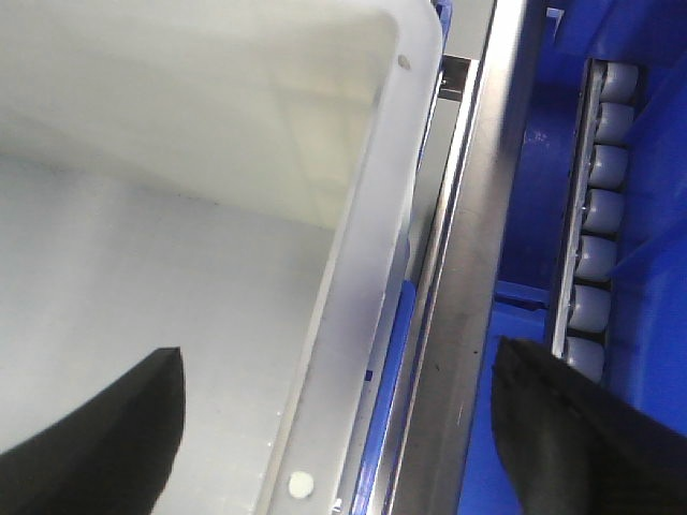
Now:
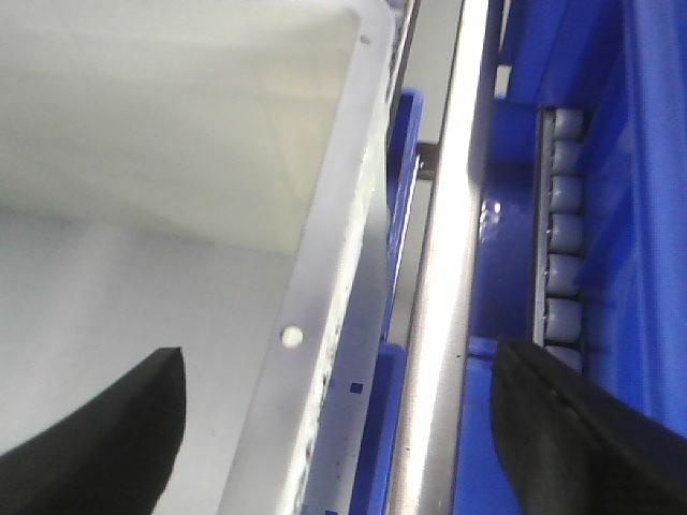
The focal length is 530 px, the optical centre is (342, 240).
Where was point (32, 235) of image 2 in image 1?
[24, 181]
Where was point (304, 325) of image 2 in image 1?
[310, 469]
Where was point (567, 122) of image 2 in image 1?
[618, 79]
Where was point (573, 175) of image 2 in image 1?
[619, 145]
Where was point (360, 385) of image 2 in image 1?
[365, 375]
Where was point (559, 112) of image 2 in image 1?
[611, 66]
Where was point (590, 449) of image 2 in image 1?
on the gripper
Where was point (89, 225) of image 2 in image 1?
[84, 174]
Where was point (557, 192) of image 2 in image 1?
[599, 164]
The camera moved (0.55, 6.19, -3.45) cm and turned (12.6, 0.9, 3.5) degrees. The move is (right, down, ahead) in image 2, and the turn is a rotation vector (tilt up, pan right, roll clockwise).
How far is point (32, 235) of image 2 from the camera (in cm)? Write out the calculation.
Same point in image 1: (24, 181)
Lens distortion: small
Without the rotation = (24, 181) rotated by (-12.6, -0.9, -3.5) degrees = (12, 318)
Parallax in y = 318 - 235 = 83 px
Pixels from centre = 318 - 240 = 78 px
Depth = (focal length * move down - pixels from centre * move ahead) / parallax = (530 * 6.19 - 78 * (-3.45)) / 83 = (3280.7 - (-269.1)) / 83 = 3549.8 / 83 = 42.8 cm
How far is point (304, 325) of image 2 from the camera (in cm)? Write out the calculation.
Same point in image 1: (310, 469)
Lens distortion: small
Without the rotation = (310, 469) rotated by (-12.6, -0.9, -3.5) degrees = (317, 627)
Parallax in y = 627 - 325 = 302 px
Pixels from centre = 627 - 240 = 387 px
Depth = (focal length * move down - pixels from centre * move ahead) / parallax = (530 * 6.19 - 387 * (-3.45)) / 302 = (3280.7 - (-1335.15)) / 302 = 4615.85 / 302 = 15.3 cm
